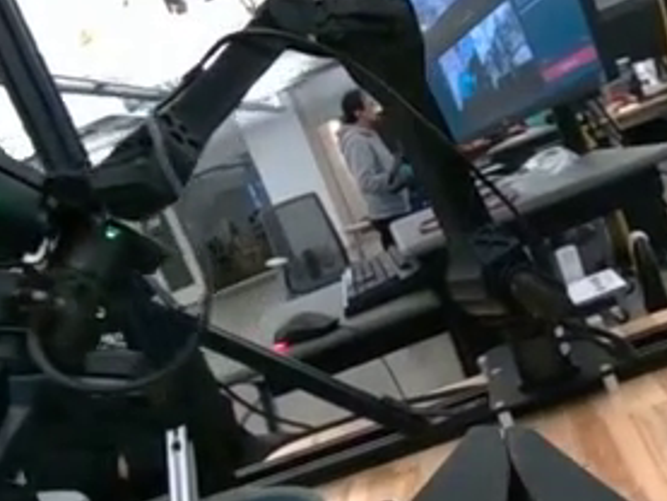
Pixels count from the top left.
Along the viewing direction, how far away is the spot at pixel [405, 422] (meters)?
approx. 0.782 meters
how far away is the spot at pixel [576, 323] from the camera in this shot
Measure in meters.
approx. 0.758 meters
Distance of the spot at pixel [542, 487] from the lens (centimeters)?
approx. 8.1 centimeters
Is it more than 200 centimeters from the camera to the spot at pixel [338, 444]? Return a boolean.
false
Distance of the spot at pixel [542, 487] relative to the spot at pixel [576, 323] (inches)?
approx. 28.1 inches
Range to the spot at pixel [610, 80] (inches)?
approx. 39.1 inches
